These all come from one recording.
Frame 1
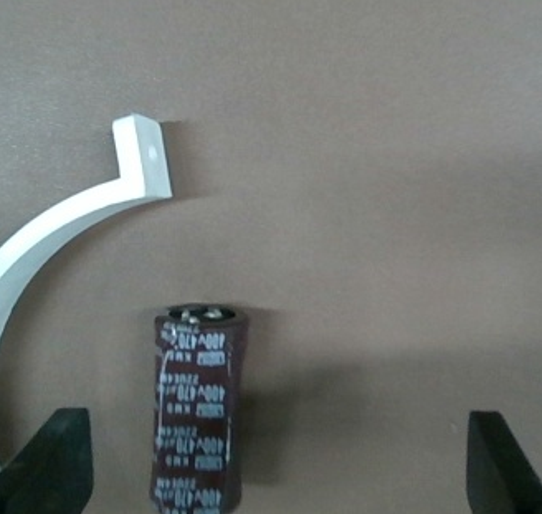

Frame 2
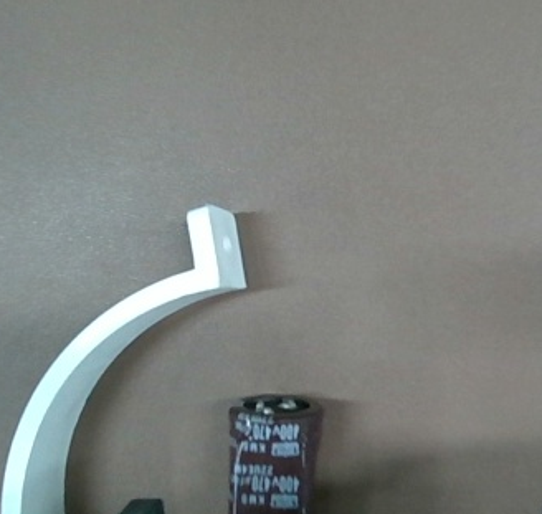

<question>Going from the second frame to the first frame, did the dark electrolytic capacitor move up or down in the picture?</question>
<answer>up</answer>
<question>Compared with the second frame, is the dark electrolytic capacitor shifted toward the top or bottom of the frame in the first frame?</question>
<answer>top</answer>
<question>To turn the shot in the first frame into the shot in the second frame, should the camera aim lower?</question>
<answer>no</answer>
